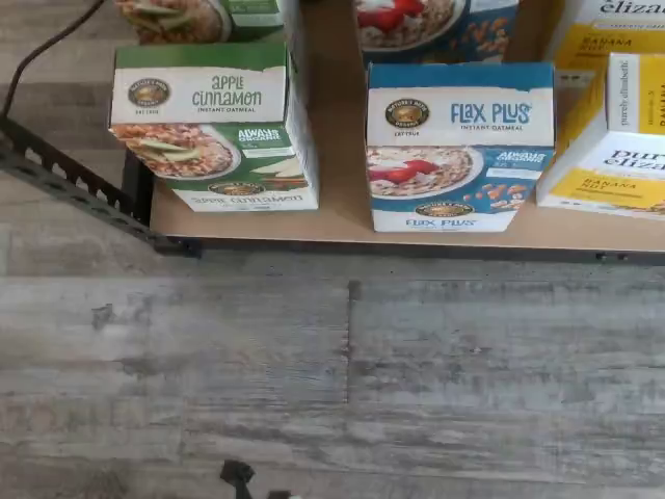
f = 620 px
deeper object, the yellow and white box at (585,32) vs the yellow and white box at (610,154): The yellow and white box at (585,32).
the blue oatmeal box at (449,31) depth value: 51 cm.
